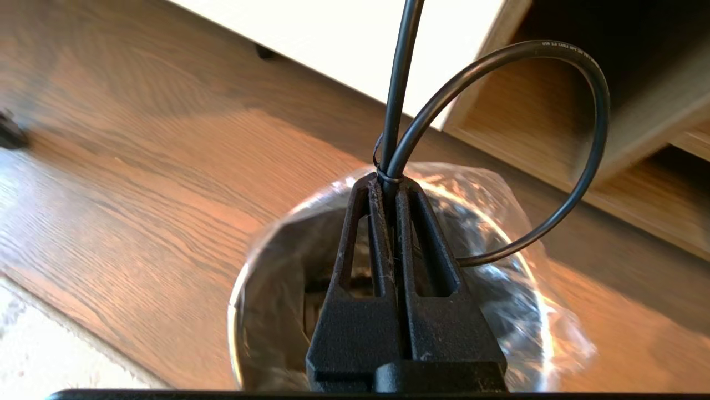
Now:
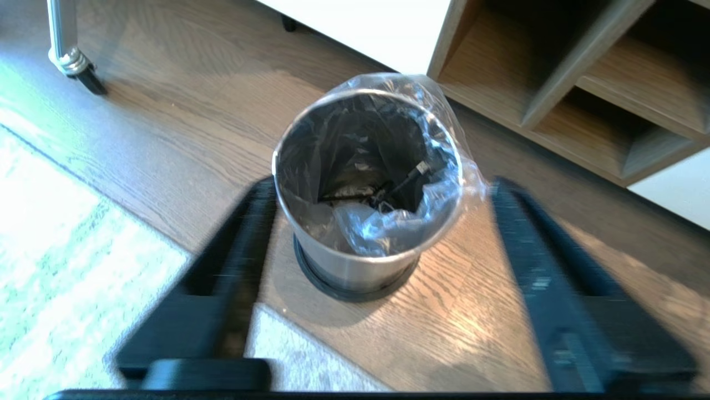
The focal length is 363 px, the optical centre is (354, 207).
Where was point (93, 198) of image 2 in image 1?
[4, 294]
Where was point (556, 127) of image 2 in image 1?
[618, 185]
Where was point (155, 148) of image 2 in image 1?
[92, 218]
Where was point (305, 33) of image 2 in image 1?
[285, 61]
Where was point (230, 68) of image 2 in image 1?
[191, 108]
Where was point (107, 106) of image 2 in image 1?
[29, 164]
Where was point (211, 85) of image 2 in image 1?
[167, 131]
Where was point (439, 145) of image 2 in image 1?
[503, 276]
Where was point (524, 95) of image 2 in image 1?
[572, 142]
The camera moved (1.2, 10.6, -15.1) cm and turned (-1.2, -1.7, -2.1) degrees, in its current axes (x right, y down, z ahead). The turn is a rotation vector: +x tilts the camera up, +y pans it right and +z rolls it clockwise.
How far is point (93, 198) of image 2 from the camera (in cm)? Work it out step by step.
In image 1: (4, 294)
Lens distortion: small
With the camera's turn undone = (4, 294) rotated by (1.2, 1.7, 2.1) degrees = (23, 271)
Shift in y = 271 − 198 = 73 px
Pixels from centre = 271 − 207 = 64 px
Depth = (focal length × move down − pixels from centre × move ahead) ÷ shift = (363 × 10.6 − 64 × (-15.1)) ÷ 73 = (3847.8 − (-966.4)) ÷ 73 = 4814.2 ÷ 73 = 65.9 cm
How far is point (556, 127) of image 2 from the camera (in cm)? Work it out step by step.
In image 1: (618, 185)
Lens distortion: small
With the camera's turn undone = (618, 185) rotated by (1.2, 1.7, 2.1) degrees = (636, 187)
Shift in x = 636 − 556 = 80 px
Pixels from centre = 636 − 354 = 282 px
Depth = (focal length × move right − pixels from centre × move ahead) ÷ shift = (363 × 1.2 − 282 × (-15.1)) ÷ 80 = (435.6 − (-4258.2)) ÷ 80 = 4693.8 ÷ 80 = 58.7 cm
